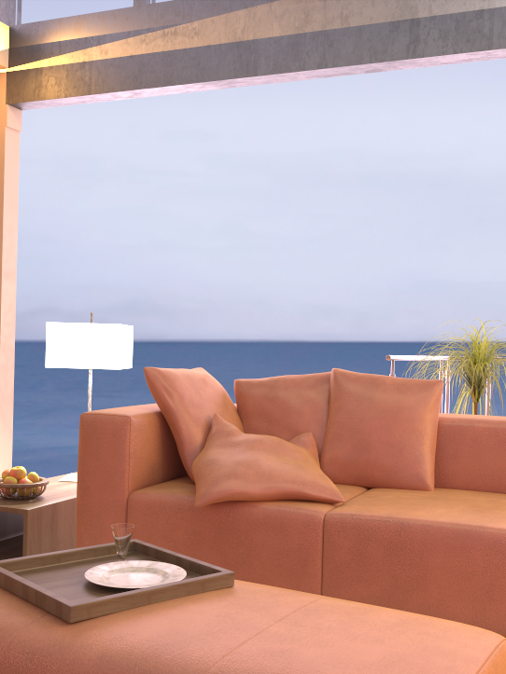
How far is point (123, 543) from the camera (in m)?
2.12
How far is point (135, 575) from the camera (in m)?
1.96
